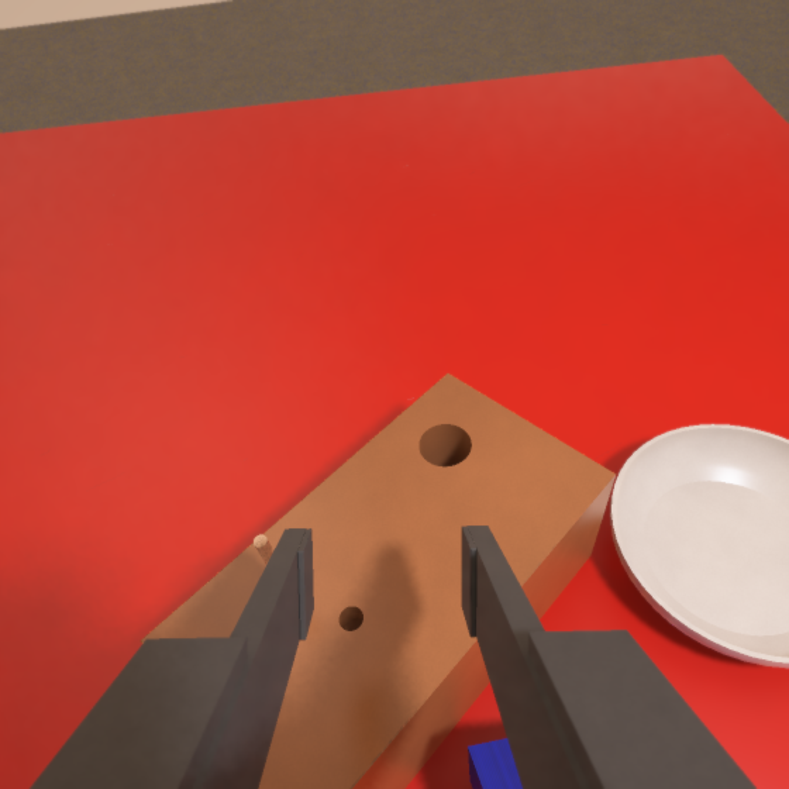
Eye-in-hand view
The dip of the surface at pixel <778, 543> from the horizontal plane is 0°.
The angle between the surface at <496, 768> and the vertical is 50°.
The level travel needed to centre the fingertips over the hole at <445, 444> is 8.1 cm.
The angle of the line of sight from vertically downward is 42°.
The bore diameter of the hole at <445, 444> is 2.2 cm.
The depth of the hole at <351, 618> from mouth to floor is 1.1 cm.
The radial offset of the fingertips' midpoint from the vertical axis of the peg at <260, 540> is 4.5 cm.
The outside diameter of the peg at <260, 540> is 0.4 cm.
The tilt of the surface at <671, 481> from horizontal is 29°.
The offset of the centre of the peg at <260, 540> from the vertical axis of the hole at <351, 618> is 2.5 cm.
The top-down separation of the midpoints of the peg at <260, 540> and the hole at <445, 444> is 8.4 cm.
